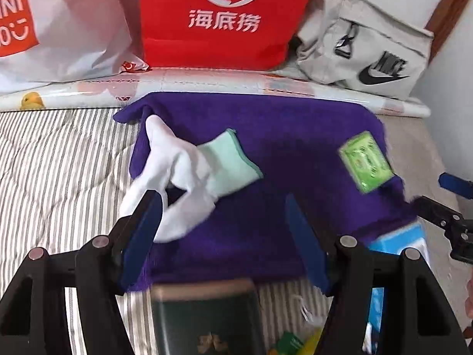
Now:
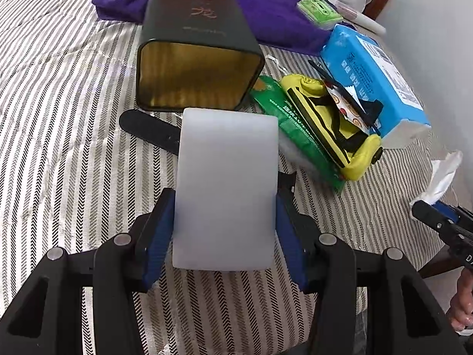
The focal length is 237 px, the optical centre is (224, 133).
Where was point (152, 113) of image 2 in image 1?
out of view
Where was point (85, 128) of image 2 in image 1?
out of view
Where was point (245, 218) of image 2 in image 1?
out of view
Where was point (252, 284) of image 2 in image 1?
out of view
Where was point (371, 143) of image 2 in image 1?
out of view
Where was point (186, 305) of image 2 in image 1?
out of view
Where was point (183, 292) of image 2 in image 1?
out of view
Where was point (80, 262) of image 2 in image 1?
on the gripper
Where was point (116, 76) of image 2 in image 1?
out of view
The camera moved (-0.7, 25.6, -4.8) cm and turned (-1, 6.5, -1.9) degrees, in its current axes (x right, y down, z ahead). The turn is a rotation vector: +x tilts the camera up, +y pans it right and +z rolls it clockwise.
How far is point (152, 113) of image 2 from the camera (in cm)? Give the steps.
In image 1: out of view, so can't triangulate
Depth by eye ≈ 16.8 cm
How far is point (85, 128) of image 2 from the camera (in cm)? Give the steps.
In image 1: out of view, so can't triangulate
Depth by eye ≈ 14.4 cm
